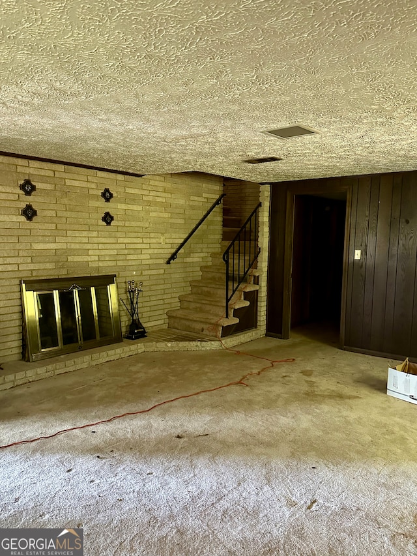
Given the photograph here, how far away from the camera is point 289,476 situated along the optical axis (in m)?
2.62

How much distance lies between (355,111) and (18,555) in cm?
302

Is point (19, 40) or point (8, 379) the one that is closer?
point (19, 40)

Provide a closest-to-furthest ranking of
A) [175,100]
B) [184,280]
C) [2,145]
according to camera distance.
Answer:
[175,100], [2,145], [184,280]

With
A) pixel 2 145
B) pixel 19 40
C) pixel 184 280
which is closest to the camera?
pixel 19 40

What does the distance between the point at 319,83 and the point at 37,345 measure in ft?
12.6

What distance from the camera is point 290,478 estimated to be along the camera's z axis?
2602 millimetres

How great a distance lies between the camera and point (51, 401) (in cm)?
375

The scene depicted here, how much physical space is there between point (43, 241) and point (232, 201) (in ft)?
14.7

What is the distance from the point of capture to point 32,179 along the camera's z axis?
181 inches

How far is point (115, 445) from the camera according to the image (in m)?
2.99

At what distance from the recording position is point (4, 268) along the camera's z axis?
4.39 meters

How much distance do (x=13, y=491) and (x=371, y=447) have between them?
2.38 m

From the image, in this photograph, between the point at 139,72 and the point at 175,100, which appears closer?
the point at 139,72

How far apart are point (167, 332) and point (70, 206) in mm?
2253

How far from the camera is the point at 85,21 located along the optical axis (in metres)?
1.53

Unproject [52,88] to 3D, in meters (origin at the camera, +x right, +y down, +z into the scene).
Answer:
(-0.85, -1.03, 2.27)

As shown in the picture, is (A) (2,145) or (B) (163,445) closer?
(B) (163,445)

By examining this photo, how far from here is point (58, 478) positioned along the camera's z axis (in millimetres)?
2564

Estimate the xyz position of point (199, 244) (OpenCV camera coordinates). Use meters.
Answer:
(-0.15, -0.55, 6.96)

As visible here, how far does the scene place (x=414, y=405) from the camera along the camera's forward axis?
3.82 metres

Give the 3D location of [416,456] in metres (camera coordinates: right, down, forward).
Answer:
(1.44, 1.24, 2.90)

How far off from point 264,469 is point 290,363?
8.12 ft
